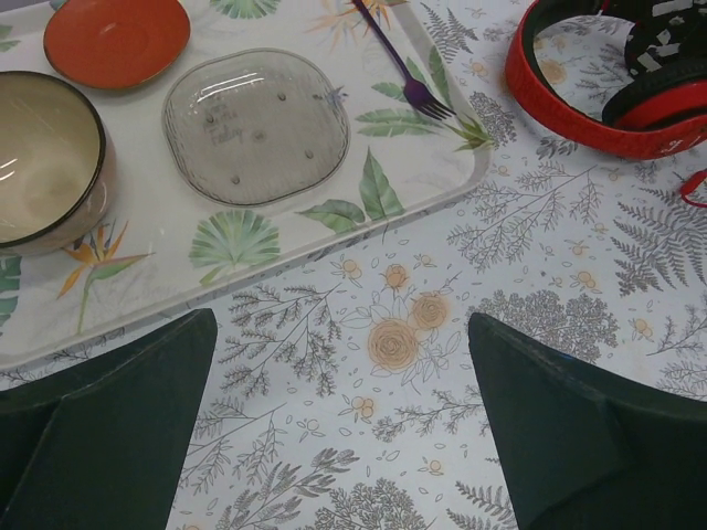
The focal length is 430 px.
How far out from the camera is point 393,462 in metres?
0.315

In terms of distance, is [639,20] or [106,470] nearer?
[106,470]

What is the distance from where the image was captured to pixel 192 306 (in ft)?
1.102

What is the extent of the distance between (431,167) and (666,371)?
10.18 inches

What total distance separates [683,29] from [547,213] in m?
0.205

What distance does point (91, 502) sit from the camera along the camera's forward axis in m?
0.079

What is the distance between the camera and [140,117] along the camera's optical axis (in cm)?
36.8

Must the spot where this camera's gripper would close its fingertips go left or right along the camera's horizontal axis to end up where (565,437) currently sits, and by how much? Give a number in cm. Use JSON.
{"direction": "right", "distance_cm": 4.5}

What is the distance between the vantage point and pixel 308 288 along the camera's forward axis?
0.347 metres

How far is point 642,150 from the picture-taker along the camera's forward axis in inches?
14.56

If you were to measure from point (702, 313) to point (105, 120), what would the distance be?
53.8cm

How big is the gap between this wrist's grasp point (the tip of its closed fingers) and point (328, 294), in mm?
198

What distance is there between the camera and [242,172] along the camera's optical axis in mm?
360

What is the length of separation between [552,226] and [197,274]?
30.5cm

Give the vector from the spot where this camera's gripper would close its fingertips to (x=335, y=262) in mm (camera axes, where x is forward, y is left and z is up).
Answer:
(206, 6, 24)

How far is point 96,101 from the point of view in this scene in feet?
1.208

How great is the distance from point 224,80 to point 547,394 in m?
0.374

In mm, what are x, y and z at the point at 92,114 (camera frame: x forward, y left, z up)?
(294, 173, 106)

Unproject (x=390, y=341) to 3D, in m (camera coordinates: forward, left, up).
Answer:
(0.340, -0.036, -0.057)

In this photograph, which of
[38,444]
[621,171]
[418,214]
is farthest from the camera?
[621,171]

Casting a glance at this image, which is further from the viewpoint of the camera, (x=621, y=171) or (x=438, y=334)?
(x=621, y=171)

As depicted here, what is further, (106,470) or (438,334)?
(438,334)

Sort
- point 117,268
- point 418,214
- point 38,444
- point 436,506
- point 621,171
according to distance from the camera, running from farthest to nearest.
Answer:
point 621,171
point 418,214
point 117,268
point 436,506
point 38,444

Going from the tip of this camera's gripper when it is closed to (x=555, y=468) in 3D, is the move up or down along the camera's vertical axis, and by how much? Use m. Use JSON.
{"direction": "down", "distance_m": 0.023}

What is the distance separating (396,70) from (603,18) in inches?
9.82

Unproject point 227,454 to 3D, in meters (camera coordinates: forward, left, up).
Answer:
(0.307, 0.084, -0.132)

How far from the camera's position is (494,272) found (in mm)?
365
